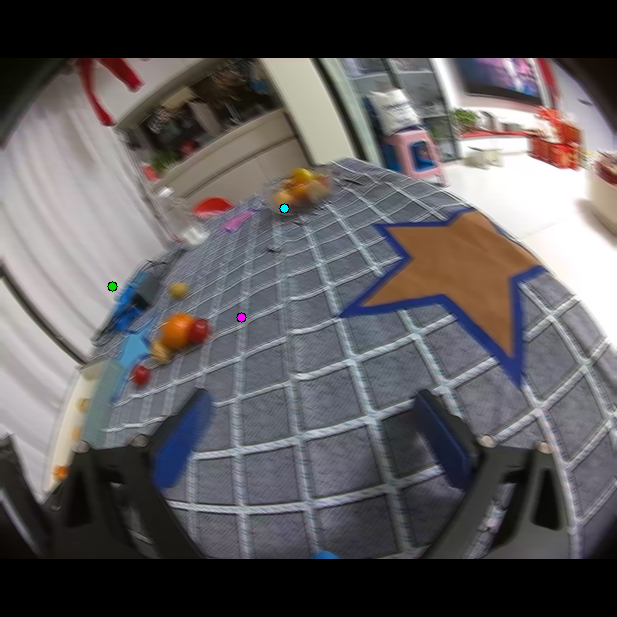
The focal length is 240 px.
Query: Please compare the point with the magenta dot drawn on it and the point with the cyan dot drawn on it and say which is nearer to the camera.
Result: The point with the magenta dot drawn on it.
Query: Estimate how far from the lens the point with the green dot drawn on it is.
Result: About 31.7 inches.
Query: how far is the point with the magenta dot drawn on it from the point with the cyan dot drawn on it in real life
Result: About 8.0 inches.
